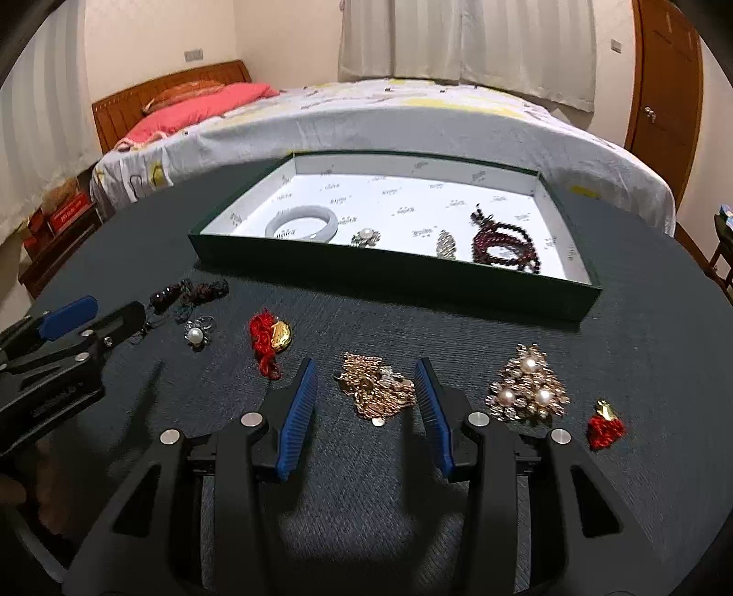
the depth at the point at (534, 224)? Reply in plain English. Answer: The point at (534, 224) lies at roughly 9.7 in from the camera.
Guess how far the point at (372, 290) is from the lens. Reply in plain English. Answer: From where the picture was taken, the point at (372, 290) is about 7.7 in away.
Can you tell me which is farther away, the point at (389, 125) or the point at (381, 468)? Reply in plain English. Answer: Of the pair the point at (389, 125) and the point at (381, 468), the one farther out is the point at (389, 125).
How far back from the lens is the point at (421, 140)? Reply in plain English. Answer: The point at (421, 140) lies at roughly 17.6 in from the camera.
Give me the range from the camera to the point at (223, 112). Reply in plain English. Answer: The point at (223, 112) lies at roughly 39.9 in from the camera.
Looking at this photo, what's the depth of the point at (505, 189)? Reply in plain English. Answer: From the lens, the point at (505, 189) is about 11.8 in away.
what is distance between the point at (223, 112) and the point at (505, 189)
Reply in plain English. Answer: Taking depth into account, the point at (223, 112) and the point at (505, 189) are 52.8 in apart.
